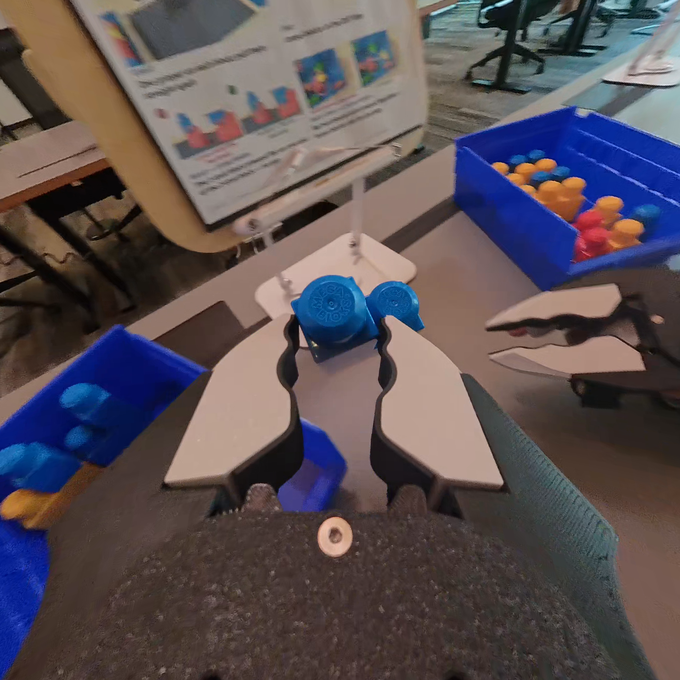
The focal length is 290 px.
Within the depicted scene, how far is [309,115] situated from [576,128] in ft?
1.56

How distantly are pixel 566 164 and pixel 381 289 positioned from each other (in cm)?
59.0

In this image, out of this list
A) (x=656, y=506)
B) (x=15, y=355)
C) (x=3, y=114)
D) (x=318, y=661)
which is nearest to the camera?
(x=318, y=661)

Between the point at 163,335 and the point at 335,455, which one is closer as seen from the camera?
the point at 335,455

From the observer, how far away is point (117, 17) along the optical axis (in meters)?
0.20

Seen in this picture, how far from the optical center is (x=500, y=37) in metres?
3.46

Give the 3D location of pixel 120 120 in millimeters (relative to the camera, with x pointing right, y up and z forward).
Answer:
(-171, 171, 222)

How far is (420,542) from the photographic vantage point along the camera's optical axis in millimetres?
49

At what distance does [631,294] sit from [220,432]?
0.29m

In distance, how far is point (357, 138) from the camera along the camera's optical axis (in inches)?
12.38

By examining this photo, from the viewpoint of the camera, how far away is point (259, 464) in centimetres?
6.5

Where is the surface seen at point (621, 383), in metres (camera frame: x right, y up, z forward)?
(0.194, -0.030, 0.196)

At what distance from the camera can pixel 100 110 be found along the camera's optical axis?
0.704 ft

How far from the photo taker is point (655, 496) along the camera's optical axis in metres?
0.25

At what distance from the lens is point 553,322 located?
0.772ft

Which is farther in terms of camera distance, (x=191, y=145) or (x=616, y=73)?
(x=616, y=73)

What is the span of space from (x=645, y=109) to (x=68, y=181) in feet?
5.84
